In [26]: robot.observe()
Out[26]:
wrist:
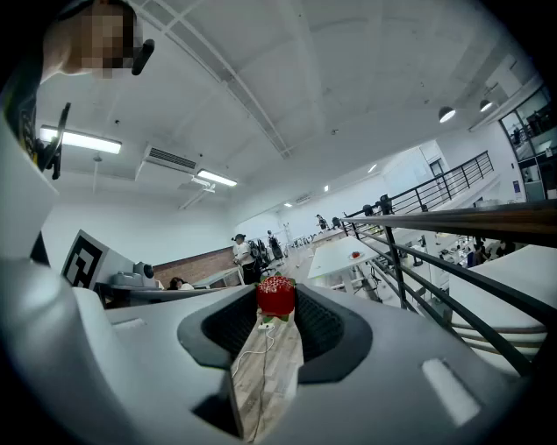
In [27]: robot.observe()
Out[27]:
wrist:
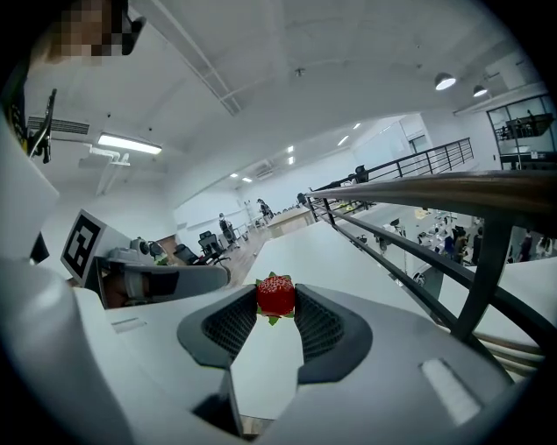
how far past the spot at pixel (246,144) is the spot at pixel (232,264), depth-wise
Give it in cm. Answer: 92 cm
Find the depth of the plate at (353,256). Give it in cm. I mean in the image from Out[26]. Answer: 101 cm
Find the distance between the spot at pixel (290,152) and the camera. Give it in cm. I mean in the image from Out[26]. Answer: 379 cm
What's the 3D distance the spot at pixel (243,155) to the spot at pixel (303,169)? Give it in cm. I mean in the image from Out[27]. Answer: 369 cm
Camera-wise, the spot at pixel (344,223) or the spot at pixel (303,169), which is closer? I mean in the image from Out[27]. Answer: the spot at pixel (344,223)
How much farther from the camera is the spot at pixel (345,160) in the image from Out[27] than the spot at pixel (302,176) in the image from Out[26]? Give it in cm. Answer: 169 cm
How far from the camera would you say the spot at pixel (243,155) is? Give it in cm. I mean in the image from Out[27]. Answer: 273 cm
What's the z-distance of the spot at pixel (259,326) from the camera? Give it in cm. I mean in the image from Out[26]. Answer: 156 cm
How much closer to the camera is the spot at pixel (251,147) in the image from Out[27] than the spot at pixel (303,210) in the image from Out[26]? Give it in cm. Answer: 461 cm
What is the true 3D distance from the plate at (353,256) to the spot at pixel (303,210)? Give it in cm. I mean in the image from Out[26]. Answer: 639 cm
